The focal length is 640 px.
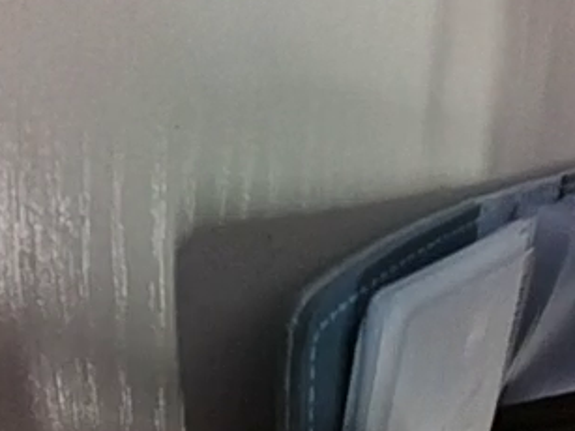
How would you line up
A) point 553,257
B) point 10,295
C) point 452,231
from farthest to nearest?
point 553,257 > point 452,231 > point 10,295

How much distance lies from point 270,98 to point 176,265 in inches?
0.91

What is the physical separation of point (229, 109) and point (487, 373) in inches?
3.09

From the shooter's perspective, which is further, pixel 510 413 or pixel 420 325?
pixel 510 413

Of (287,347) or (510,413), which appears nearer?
(287,347)

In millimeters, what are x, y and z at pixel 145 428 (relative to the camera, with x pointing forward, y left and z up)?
(76, 18, -27)

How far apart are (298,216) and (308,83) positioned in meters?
0.018

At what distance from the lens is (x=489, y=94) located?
0.375 feet

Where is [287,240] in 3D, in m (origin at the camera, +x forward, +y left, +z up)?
(0.086, 0.000, -0.003)

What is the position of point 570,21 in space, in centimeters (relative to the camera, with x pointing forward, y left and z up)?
(13.4, -6.6, 4.5)

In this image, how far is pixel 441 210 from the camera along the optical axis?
0.109 metres

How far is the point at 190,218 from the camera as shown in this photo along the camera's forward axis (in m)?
0.073

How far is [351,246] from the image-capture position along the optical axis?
9.6 centimetres

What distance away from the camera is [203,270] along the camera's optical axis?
7.7cm

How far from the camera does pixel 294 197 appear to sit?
0.085 m

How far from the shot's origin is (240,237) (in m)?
0.080

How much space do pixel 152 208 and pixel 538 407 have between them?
0.341 ft

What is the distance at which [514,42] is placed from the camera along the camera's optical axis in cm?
11.6

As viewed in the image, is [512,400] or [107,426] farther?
[512,400]

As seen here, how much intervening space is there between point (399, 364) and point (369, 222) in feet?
0.073

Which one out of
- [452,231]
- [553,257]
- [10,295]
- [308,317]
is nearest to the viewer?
[10,295]

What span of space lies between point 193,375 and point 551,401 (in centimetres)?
9.1

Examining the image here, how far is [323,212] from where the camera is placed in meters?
0.089
